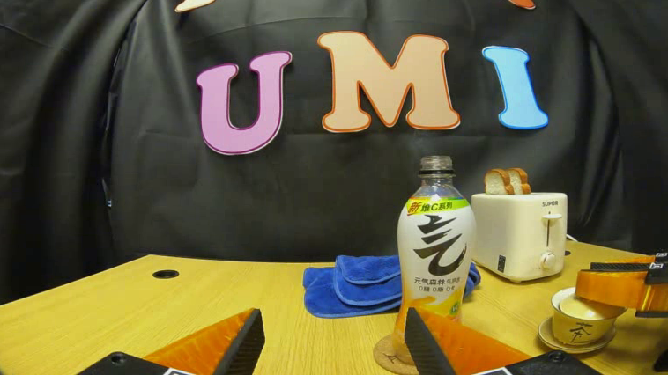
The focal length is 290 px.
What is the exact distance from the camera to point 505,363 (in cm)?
7.2

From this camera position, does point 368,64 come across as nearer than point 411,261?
No

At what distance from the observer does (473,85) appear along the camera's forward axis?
71.8 cm

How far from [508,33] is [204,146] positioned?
43.03 inches

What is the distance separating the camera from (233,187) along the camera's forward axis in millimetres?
787

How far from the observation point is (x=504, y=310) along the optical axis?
0.319m

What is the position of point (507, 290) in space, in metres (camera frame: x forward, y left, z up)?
(0.392, -0.299, -0.201)

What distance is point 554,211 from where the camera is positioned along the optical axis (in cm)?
38.4

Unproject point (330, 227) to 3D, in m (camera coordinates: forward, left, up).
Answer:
(0.768, 0.009, -0.125)

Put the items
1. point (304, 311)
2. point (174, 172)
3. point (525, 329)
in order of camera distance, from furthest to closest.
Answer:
point (174, 172) > point (304, 311) > point (525, 329)

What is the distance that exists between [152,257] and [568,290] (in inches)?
36.36

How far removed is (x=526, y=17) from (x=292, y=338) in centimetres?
127.2

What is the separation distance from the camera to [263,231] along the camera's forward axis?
780mm

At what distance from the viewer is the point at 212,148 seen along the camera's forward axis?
0.788 meters

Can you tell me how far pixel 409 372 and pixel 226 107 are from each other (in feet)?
2.770

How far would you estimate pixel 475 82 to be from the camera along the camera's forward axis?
71.7 cm

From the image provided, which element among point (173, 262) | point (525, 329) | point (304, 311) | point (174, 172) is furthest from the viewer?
point (174, 172)

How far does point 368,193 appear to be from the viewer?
75.6 cm

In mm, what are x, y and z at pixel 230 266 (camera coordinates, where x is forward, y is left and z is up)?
(636, 255, -219)

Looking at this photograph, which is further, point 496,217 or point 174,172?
point 174,172

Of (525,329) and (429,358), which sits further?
(525,329)

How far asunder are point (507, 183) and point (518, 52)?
1.970ft

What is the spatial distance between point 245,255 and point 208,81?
2.079 feet
